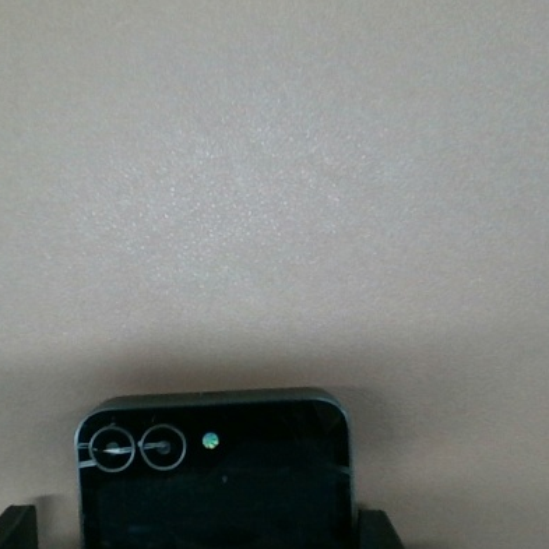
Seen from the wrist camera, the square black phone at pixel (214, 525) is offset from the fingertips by 0.006m right.
